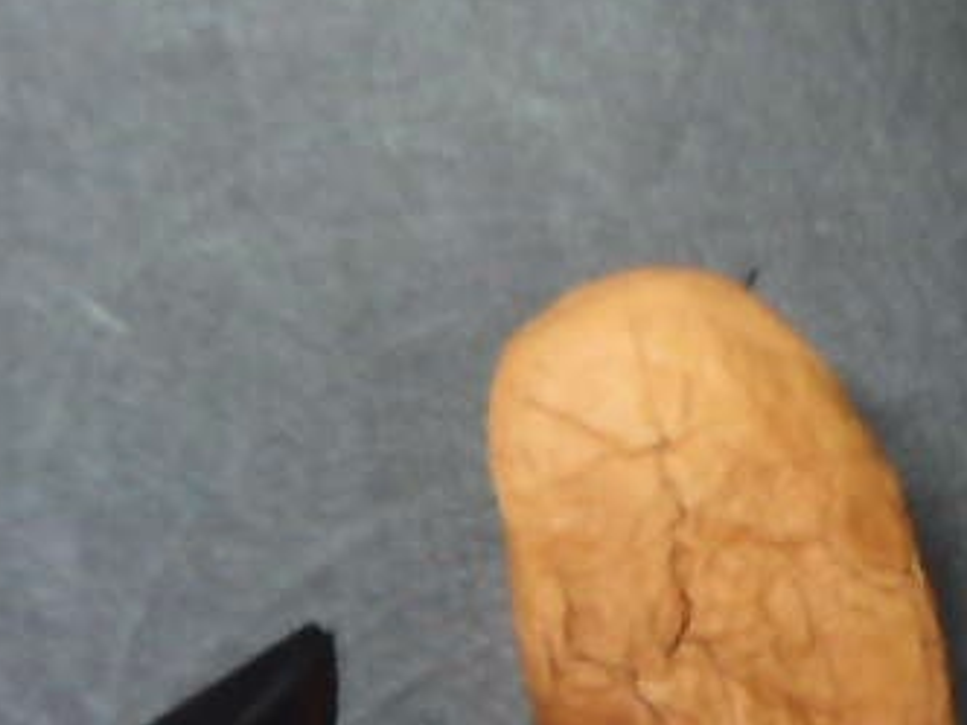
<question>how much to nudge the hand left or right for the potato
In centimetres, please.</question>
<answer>0.4 cm to the right</answer>
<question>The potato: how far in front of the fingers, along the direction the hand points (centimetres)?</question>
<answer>Around 1.8 cm</answer>
